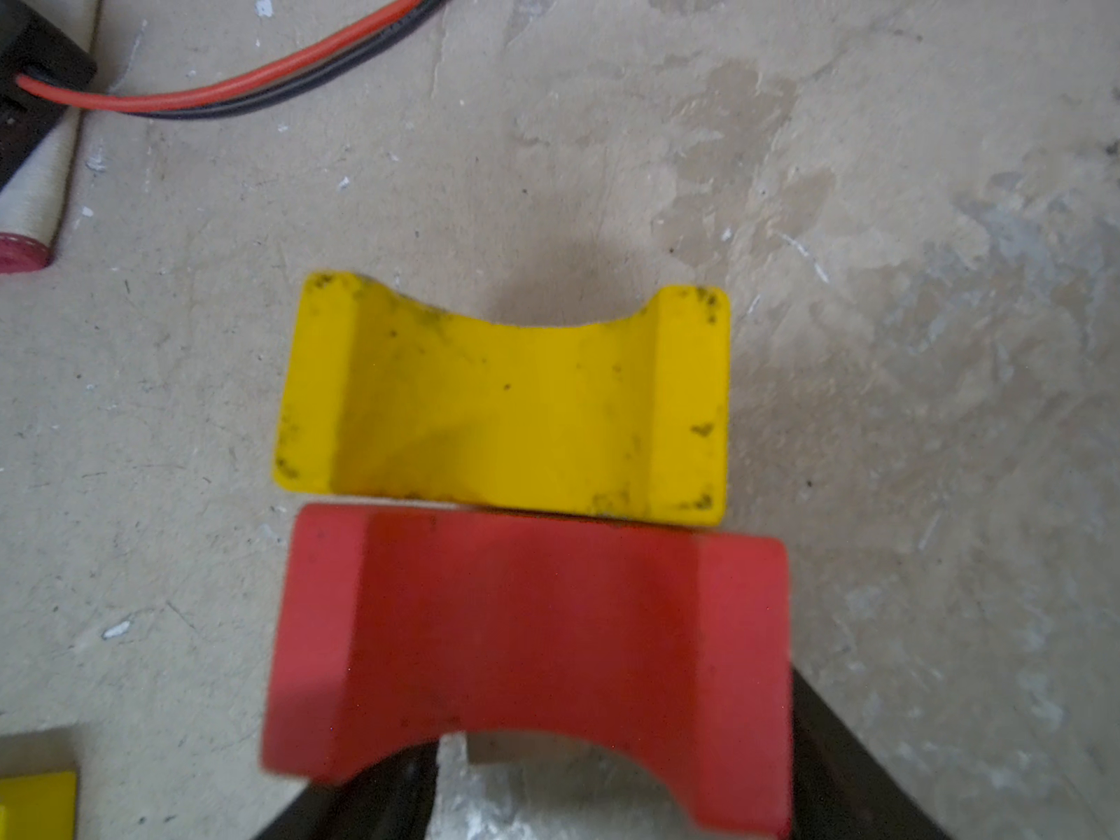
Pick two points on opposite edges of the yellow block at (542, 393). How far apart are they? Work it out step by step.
Physical size ≈ 5.7 cm
Edges: (289, 371), (727, 409)
Size in the image = √((727 - 289)² + (409 - 371)²) = 440 px
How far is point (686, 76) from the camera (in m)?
0.13
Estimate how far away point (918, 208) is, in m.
0.12
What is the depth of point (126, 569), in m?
0.12
